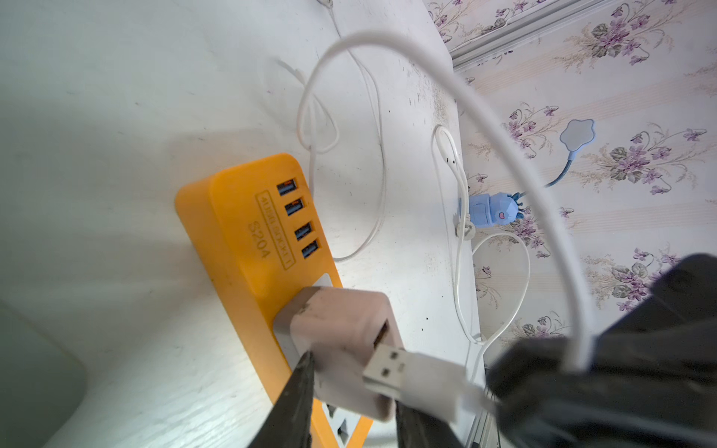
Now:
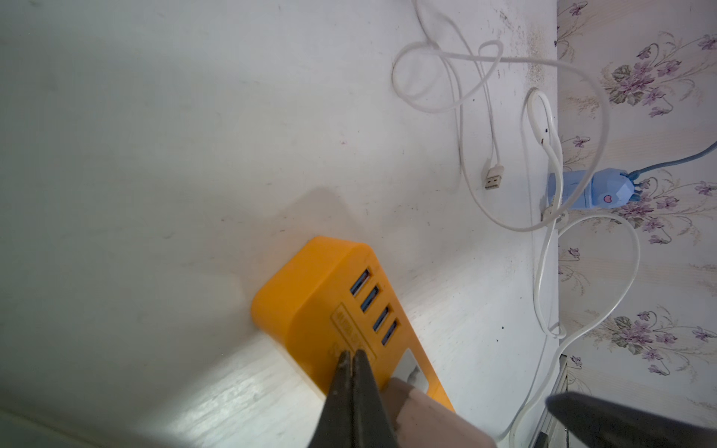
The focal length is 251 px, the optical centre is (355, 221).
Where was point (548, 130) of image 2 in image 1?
[455, 162]
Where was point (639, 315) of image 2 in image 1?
[538, 321]
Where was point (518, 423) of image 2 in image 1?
hidden
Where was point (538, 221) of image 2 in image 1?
[453, 234]
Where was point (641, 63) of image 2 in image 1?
[512, 122]
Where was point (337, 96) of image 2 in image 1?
[265, 54]
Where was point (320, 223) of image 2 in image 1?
[243, 150]
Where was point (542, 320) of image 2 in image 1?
[463, 324]
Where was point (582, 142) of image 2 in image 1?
[482, 178]
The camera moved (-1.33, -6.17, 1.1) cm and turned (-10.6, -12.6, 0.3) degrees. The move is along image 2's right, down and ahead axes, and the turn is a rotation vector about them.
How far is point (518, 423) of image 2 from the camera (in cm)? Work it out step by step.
Same point in image 1: hidden, so can't triangulate
Depth ≈ 33.5 cm
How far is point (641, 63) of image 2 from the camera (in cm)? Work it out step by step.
Same point in image 1: (512, 122)
Lens distortion: small, but non-square pixels can throw off triangulation
Depth ≈ 44.9 cm
